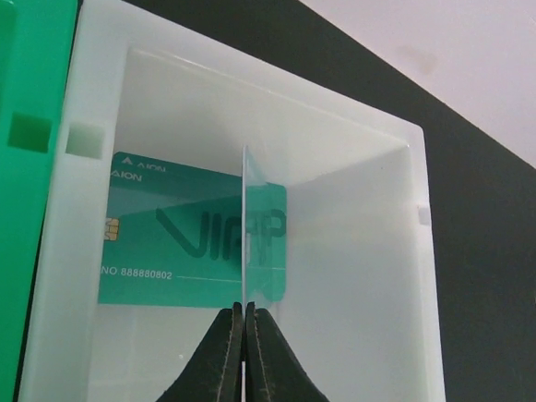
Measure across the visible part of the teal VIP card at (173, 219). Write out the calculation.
Physical size: about 5.8 cm
Edge pixels: (170, 305), (175, 163)
Size in the image = sqrt((175 - 170)^2 + (305 - 163)^2) = 142 px
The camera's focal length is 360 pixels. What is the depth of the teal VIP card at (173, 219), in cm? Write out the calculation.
Depth = focal length * physical size / size in the image = 360 * 5.8 / 142 = 14.7 cm
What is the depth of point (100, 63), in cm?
7.6
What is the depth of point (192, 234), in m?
0.152
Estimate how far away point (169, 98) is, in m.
0.103
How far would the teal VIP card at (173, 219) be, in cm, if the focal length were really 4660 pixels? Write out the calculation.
Depth = focal length * physical size / size in the image = 4660 * 5.8 / 142 = 190.3 cm
